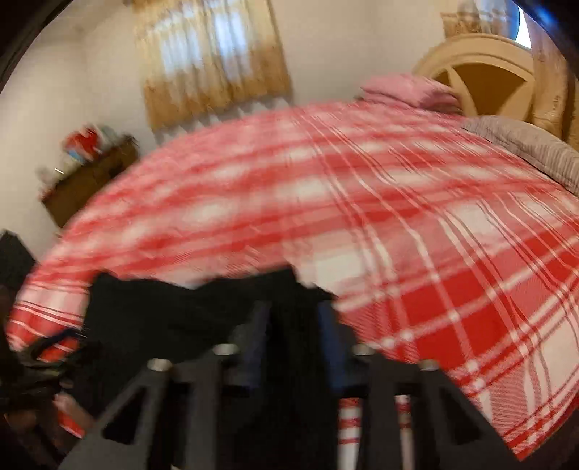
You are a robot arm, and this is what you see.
Need the farther of the spot at pixel (372, 257) and the spot at pixel (160, 80) from the camera. spot at pixel (160, 80)
Which sits closer to the camera, the spot at pixel (272, 156) or the spot at pixel (291, 375), in this frame? spot at pixel (291, 375)
Compute the depth of the spot at pixel (342, 106) in camera coordinates. I need it in m. 0.992
I'm wondering how far the spot at pixel (291, 375) is from the spot at pixel (160, 80). I need it in m. 2.582
What is the distance between the camera and the spot at pixel (250, 110)? I need it in m. 1.873
Quick one: depth of the spot at pixel (239, 112)? I need it in m. 1.875
Distance of the spot at pixel (342, 106) relative to the spot at pixel (372, 257)? I need it in m. 1.130
